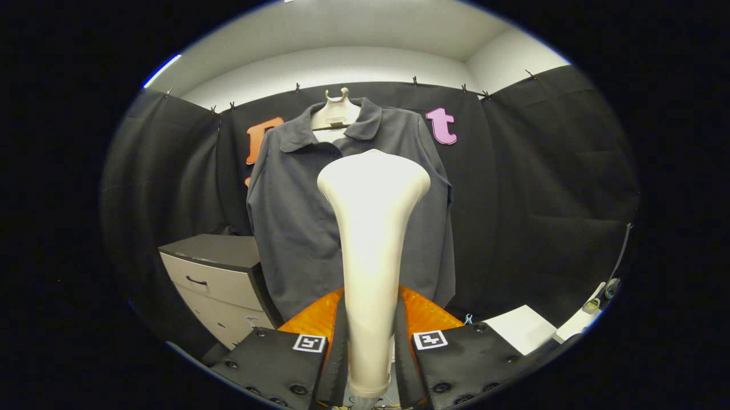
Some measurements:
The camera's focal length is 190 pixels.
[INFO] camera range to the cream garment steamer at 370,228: 0.119 meters
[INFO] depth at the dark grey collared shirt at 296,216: 0.370 meters
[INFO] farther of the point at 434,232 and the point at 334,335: the point at 434,232
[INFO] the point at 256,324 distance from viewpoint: 0.366 meters
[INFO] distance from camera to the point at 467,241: 0.992 meters
